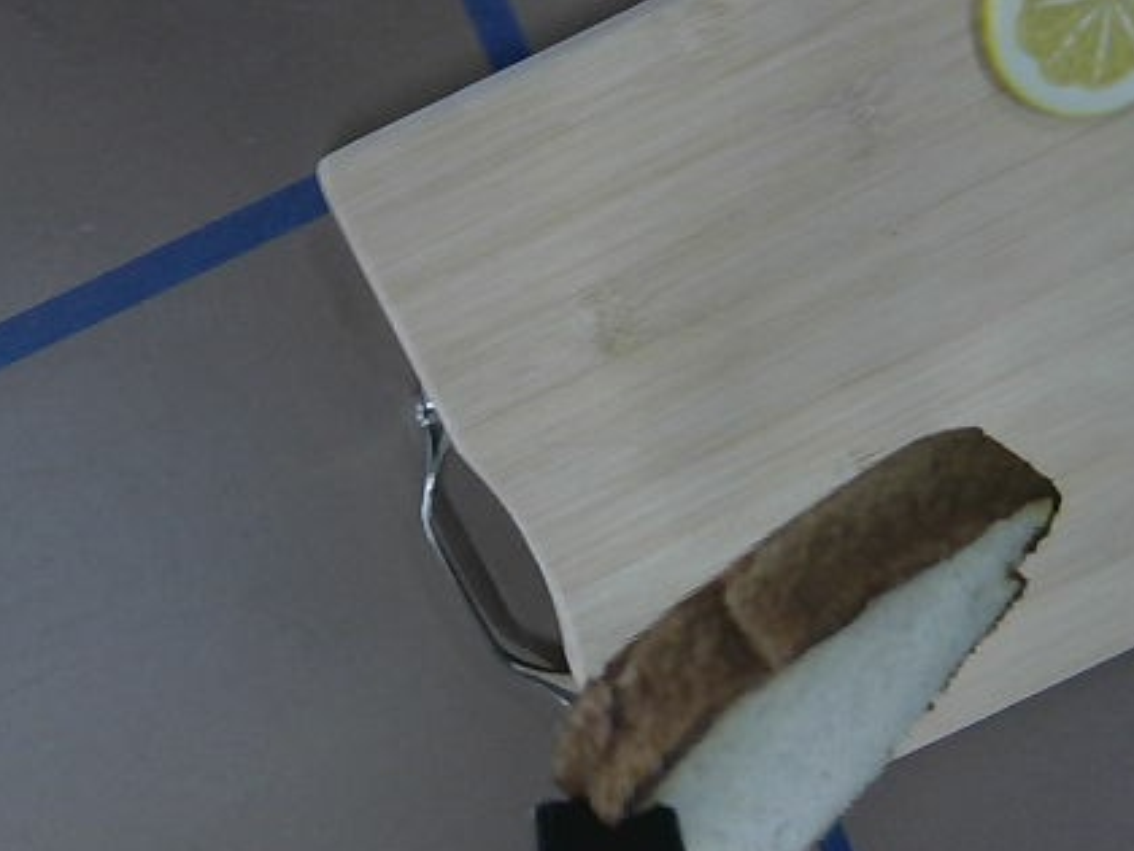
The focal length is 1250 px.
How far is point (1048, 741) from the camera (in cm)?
42.0
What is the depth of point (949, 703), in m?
0.388
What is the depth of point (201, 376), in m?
0.316
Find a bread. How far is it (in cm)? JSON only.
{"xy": [768, 698], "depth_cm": 16.6}
